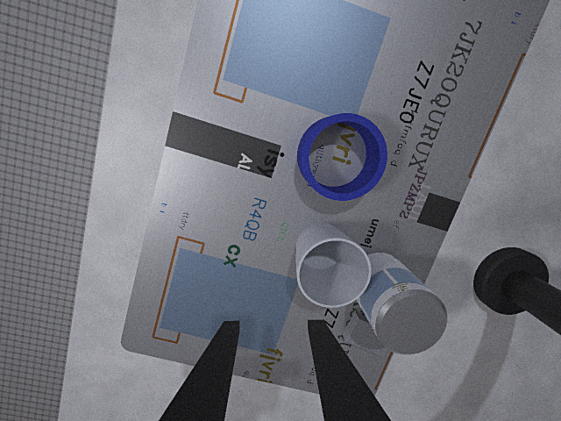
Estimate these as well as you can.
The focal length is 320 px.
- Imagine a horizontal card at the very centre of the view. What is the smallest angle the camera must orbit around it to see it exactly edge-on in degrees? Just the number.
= 76
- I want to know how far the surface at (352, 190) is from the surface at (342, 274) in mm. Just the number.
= 105
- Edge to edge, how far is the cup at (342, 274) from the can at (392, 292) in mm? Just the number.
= 12
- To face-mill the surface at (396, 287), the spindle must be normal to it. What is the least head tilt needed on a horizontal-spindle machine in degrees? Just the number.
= 0
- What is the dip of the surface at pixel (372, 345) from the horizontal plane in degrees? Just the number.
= 0
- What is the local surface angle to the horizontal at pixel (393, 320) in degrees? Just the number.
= 0
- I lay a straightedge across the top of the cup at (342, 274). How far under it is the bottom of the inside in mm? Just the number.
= 79
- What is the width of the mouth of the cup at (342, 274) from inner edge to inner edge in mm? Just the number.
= 73
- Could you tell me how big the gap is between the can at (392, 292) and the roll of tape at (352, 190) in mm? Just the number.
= 89
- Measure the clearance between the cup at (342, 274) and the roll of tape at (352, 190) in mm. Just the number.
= 34
